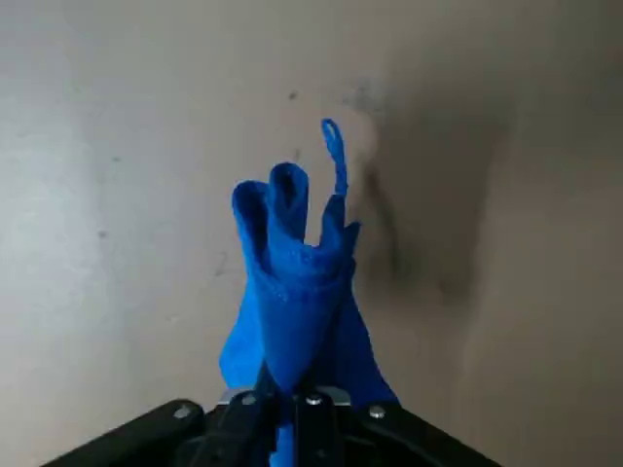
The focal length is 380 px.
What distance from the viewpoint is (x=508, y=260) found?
271 mm

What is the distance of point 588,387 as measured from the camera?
1.031ft

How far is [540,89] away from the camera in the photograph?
23.0 cm

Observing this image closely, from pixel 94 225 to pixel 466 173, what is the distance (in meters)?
0.255

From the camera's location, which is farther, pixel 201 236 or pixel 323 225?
pixel 201 236

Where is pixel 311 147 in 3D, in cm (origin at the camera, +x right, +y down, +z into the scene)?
(-0.1, -5.6, 24.1)

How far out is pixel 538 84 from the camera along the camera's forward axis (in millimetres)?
229

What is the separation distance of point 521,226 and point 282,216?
20.0 cm

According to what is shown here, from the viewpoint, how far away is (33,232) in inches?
10.23

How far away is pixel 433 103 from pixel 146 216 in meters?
0.202

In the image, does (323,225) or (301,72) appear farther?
(301,72)

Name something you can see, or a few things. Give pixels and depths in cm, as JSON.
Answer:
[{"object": "dishcloth", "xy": [298, 320], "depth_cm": 12.9}]

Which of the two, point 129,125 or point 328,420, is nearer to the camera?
point 328,420

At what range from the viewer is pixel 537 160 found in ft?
0.806

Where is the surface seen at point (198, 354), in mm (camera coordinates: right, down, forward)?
(-91, 95, 297)

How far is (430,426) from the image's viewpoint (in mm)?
99

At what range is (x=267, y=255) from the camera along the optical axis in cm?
13.2

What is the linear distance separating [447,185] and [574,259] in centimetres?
11.5
